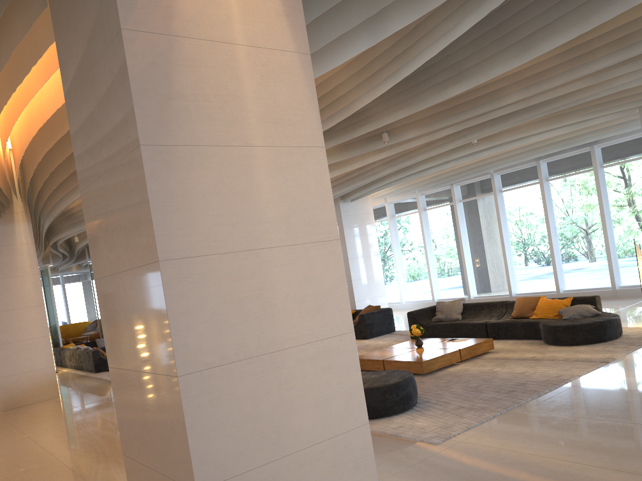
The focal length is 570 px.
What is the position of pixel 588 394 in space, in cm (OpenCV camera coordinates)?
(275, 158, 565)

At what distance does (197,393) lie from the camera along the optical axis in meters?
3.06

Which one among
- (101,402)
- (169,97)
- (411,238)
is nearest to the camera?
(169,97)

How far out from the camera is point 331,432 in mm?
3533

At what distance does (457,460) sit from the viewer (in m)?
4.44

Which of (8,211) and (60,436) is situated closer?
(60,436)

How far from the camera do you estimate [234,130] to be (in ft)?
11.2

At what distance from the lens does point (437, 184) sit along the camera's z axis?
53.6 feet

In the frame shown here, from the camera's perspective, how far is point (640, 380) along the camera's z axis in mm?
5816

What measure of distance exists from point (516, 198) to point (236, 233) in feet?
41.7

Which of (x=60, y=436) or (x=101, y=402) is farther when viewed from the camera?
(x=101, y=402)

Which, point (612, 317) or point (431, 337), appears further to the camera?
point (431, 337)

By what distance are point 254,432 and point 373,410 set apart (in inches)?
116

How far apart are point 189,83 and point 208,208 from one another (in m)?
0.72

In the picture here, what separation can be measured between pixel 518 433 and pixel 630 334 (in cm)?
443

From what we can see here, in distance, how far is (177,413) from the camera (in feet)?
10.0

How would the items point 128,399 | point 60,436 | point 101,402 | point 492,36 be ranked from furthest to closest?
point 101,402 → point 60,436 → point 492,36 → point 128,399

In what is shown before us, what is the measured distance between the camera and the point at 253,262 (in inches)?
133

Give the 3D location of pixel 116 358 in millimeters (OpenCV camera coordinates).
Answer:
(-1383, 798, 3828)

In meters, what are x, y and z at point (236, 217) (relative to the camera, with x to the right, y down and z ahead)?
(-0.50, -0.13, 3.35)

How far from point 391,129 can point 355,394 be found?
591 cm

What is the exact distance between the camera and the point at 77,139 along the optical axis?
3964 millimetres

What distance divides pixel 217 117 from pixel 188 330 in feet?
4.10
